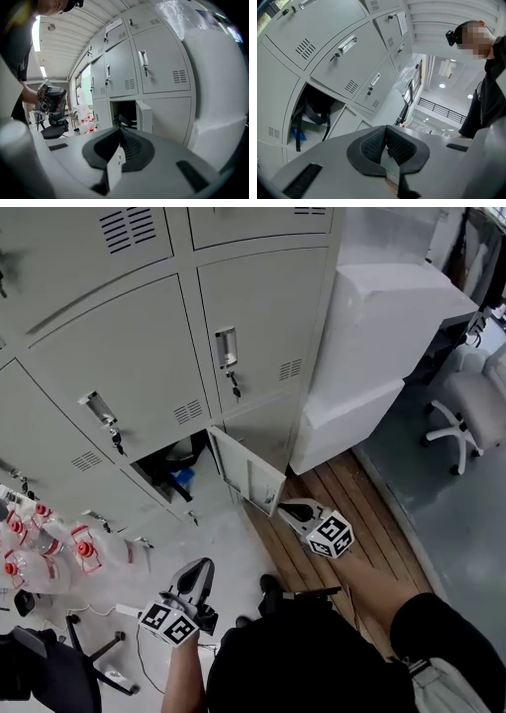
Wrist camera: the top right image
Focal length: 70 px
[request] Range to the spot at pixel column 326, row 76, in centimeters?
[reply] 25.0 cm.
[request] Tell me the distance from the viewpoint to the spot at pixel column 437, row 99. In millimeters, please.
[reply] 5073 mm.
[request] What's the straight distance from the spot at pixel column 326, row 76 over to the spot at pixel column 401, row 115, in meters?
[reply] 2.194 m.
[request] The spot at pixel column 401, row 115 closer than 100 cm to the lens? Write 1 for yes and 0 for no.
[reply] 0
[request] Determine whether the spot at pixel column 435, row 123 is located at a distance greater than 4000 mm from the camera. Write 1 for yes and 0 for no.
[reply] 1
